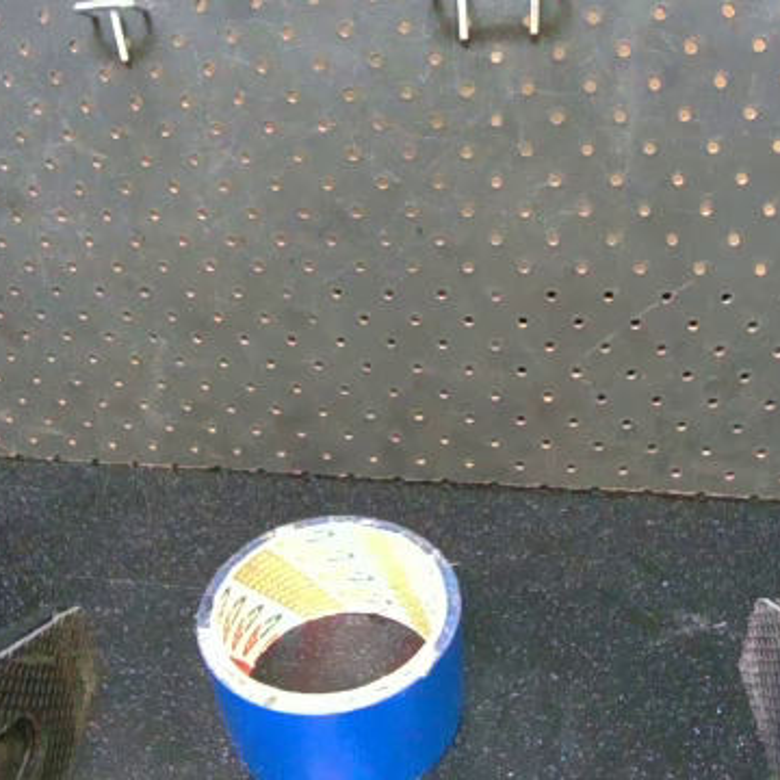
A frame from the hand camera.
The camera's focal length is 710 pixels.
If the end effector should aim straight at the tape roll at pixel (336, 648), what in-plane move is needed? Reply in plain English.
=> 0.036 m to the left and 0.154 m down in the gripper frame.
Compute the depth of the tape roll at pixel (336, 648) in camera coordinates. Reply in plain English.
=> Somewhere near 0.290 m.
